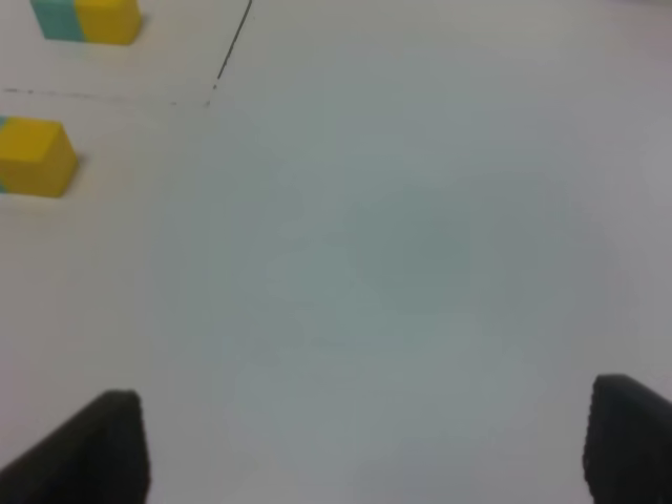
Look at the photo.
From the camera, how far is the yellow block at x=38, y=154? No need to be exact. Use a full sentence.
The picture puts the yellow block at x=38, y=154 at a depth of 43 centimetres.
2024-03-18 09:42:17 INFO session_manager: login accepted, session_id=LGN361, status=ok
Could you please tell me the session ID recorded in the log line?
LGN361
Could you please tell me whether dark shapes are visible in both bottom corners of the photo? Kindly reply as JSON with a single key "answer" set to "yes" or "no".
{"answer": "yes"}
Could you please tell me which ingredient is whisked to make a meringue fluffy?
Egg whites
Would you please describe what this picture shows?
The picture shows a mostly empty, pale surface with yellow and teal blocks near the upper left and thin lines running across it.
